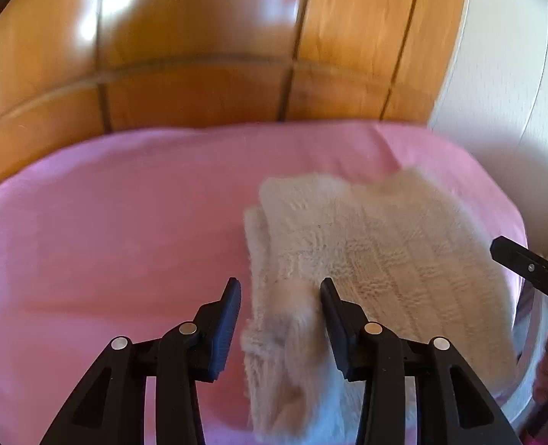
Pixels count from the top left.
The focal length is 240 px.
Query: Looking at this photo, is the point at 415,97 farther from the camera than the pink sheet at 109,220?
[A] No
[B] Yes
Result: [B] Yes
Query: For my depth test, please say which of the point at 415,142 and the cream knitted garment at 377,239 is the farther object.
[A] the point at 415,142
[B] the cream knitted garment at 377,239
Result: [A] the point at 415,142
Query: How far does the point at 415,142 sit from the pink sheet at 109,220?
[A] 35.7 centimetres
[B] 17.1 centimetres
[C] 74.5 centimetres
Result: [C] 74.5 centimetres
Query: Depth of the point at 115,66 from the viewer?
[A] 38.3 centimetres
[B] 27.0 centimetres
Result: [B] 27.0 centimetres
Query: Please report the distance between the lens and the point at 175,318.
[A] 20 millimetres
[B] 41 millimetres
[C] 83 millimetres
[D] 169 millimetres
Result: [D] 169 millimetres
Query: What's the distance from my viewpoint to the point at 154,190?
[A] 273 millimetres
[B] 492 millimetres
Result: [A] 273 millimetres
